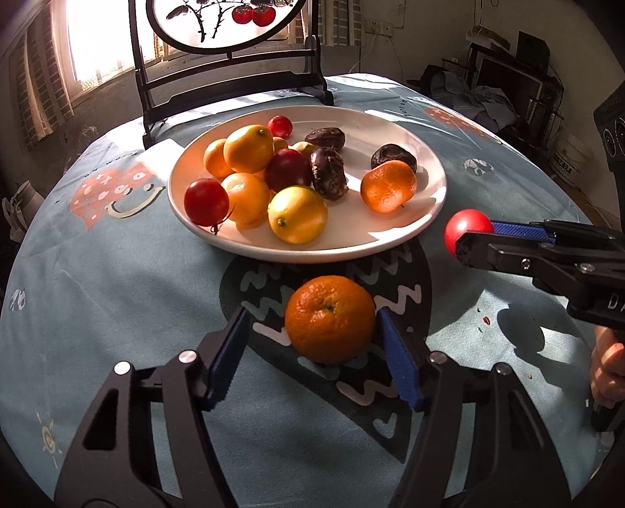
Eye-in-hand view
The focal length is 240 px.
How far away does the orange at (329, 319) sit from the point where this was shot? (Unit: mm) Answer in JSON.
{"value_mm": 104}
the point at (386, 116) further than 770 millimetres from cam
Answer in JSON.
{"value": false}
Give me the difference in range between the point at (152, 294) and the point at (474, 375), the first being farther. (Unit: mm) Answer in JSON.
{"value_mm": 78}
